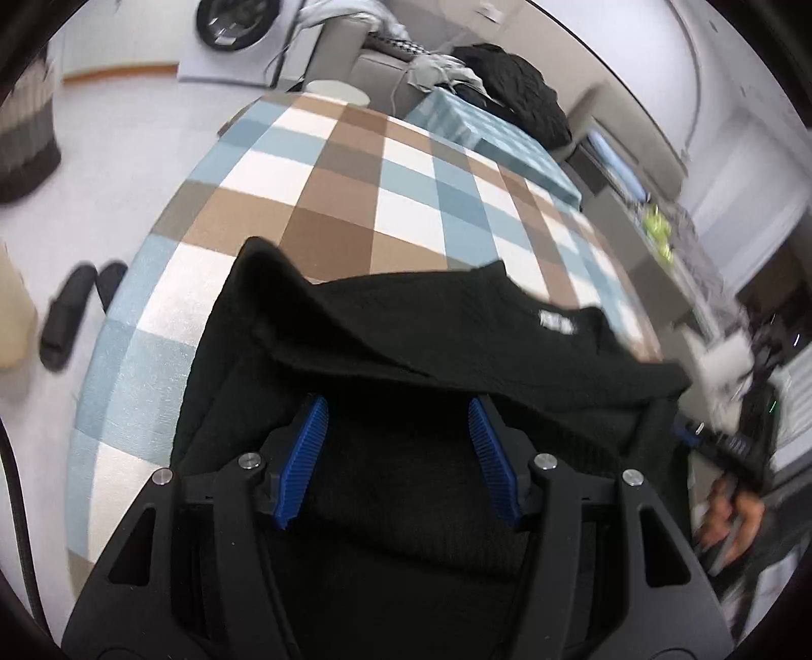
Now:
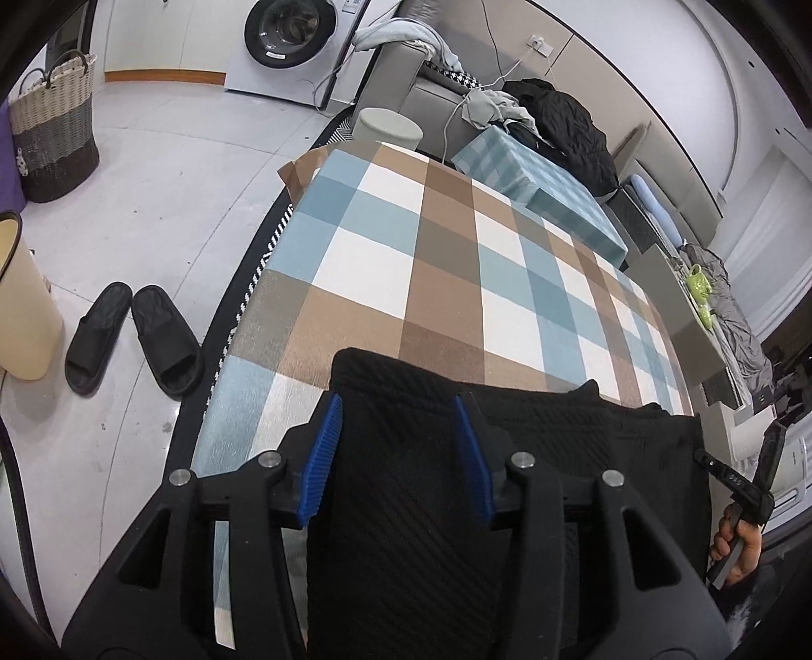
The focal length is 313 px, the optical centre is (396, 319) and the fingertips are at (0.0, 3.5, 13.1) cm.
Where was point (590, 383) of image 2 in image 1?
[497, 264]
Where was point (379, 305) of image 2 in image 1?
[275, 196]
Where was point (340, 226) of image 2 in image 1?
[251, 149]
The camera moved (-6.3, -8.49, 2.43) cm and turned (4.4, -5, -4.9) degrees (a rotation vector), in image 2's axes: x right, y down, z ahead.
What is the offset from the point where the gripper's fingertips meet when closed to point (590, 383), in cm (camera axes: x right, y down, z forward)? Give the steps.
In image 1: (497, 264)
Lens distortion: too large to triangulate
Depth: about 25.7 cm
Right of the camera: about 18.9 cm
Down from the camera: about 6.2 cm
Offset = (right, down, depth) - fingertips = (18.9, 6.2, 25.7) - (0.0, 3.5, 13.1) = (18.9, 2.7, 12.6) cm
Is that point where the fingertips would close? no
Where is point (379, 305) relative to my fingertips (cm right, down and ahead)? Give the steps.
In image 1: (275, 196)
Lens distortion: too large to triangulate
Depth: about 23.5 cm
Right of the camera = (x - centre x) * depth / focal length = (379 - 396) * 23.5 / 313 = -1.3 cm
Down from the camera = (y - centre y) * depth / focal length = (305 - 319) * 23.5 / 313 = -1.1 cm
Offset = (right, down, depth) - fingertips = (-1.3, -1.1, 23.5) - (0.0, 3.5, 13.1) = (-1.3, -4.6, 10.4) cm
Is that point where the fingertips would close? no
